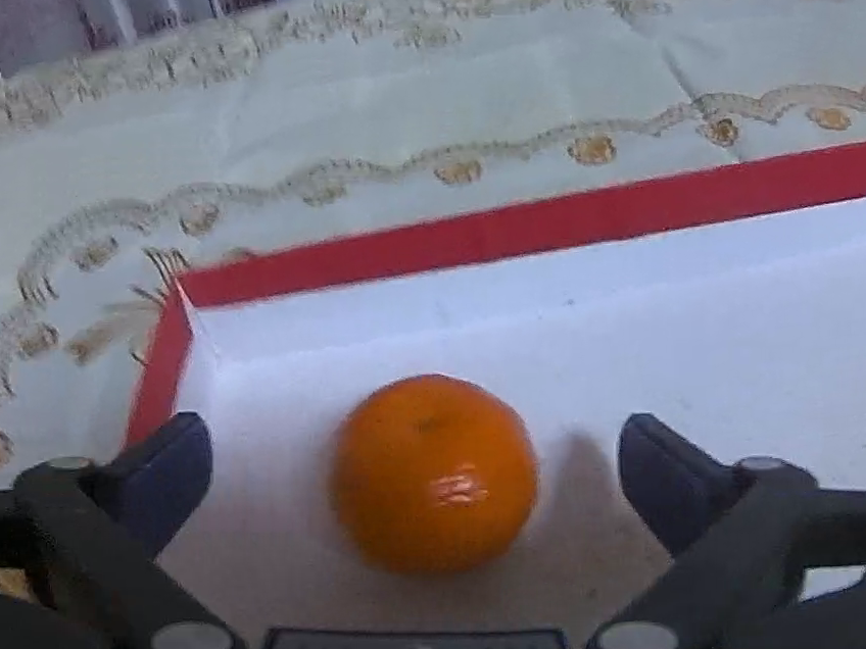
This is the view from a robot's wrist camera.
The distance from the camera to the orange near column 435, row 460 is 14.7 centimetres.
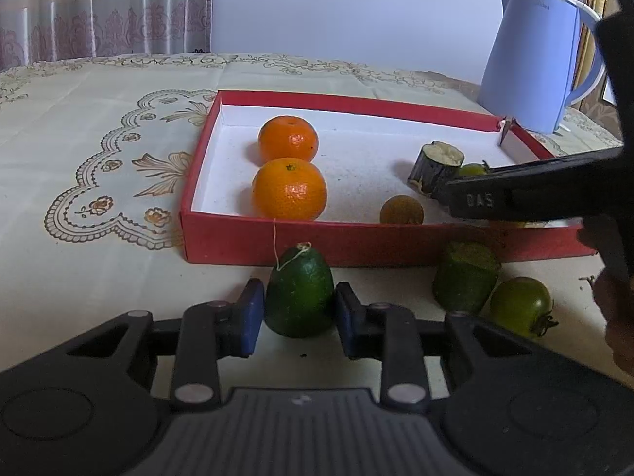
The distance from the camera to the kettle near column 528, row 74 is 45.3 centimetres.
